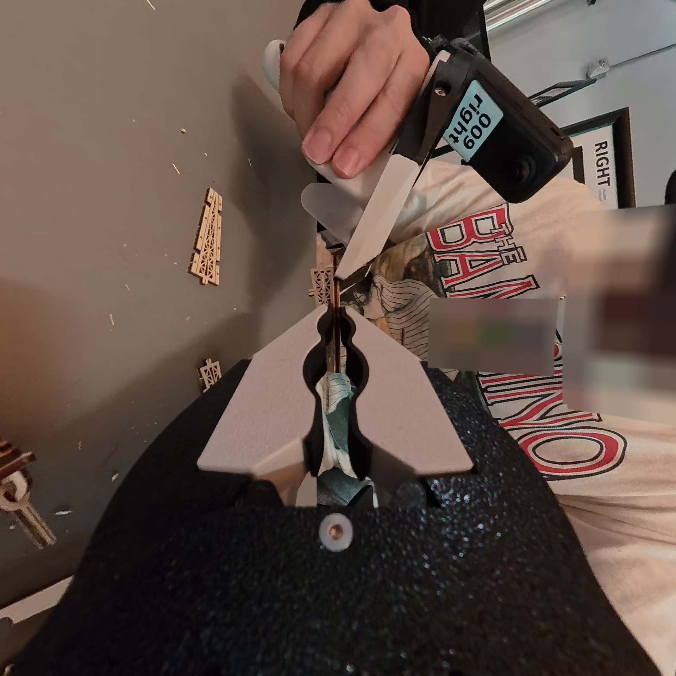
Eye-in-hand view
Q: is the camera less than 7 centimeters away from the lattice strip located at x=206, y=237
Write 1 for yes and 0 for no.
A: 0
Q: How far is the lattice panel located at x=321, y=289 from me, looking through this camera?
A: approx. 14.6 centimeters
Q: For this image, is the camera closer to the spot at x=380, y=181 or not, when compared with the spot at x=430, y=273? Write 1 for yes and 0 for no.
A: 1
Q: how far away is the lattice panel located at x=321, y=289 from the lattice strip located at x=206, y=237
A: approx. 8.0 centimeters
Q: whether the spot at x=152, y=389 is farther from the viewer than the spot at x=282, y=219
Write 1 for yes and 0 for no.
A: 0
